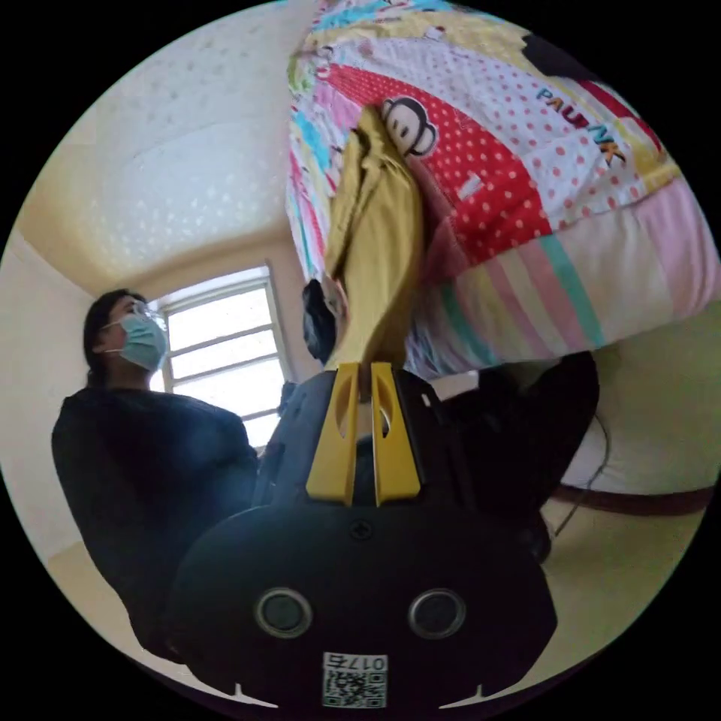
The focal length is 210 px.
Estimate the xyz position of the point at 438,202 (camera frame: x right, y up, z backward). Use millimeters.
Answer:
(95, 201, -198)

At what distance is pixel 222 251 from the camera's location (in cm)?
154.9

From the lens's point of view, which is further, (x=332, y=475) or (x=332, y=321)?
(x=332, y=321)

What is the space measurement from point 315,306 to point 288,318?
1.074 metres

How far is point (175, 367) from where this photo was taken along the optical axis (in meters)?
1.523

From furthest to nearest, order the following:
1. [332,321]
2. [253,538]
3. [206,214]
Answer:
[206,214] → [332,321] → [253,538]

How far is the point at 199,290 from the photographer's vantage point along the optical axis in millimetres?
1580

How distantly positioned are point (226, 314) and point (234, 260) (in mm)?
510

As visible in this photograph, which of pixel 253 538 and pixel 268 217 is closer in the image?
pixel 253 538

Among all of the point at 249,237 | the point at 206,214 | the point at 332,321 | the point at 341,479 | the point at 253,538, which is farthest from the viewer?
the point at 249,237

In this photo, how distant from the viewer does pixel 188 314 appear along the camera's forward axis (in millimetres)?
1626

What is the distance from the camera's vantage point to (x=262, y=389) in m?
1.731

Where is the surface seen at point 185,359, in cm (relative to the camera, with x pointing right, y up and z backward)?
(-163.6, 7.5, -156.4)

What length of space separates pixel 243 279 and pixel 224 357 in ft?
2.515

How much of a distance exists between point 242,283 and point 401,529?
2.237 metres

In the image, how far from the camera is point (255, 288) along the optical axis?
1.816m

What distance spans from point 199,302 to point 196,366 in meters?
0.640

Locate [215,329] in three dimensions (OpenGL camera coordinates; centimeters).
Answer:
(-137.2, 35.9, -168.7)

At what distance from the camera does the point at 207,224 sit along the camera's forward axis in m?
1.177

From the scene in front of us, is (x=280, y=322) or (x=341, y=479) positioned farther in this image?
(x=280, y=322)

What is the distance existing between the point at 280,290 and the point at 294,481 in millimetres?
1924

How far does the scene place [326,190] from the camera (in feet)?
1.758

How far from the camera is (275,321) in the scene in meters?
1.724
